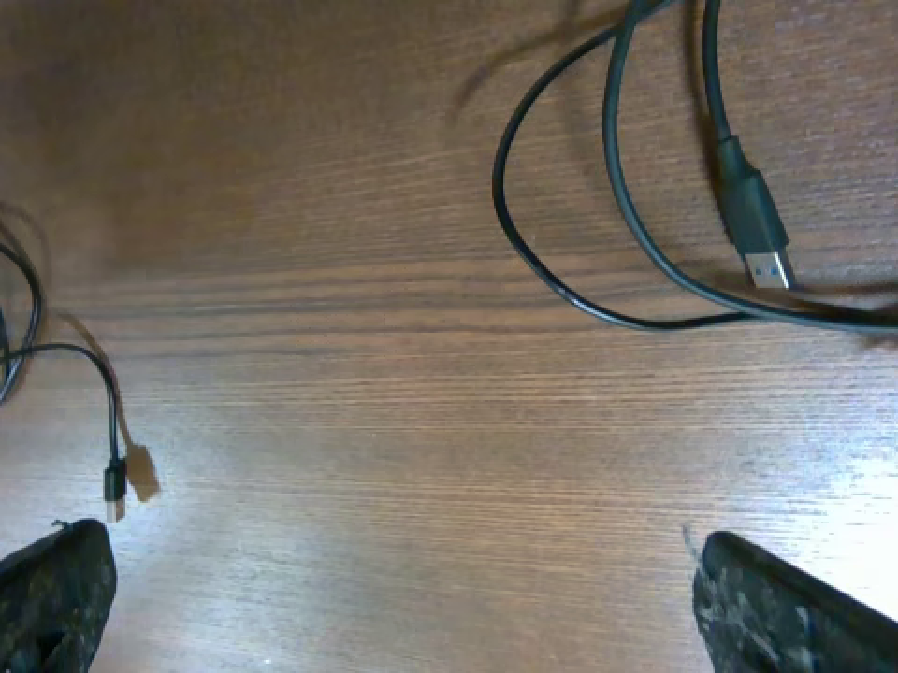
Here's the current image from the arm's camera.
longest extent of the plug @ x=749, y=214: 2 in.
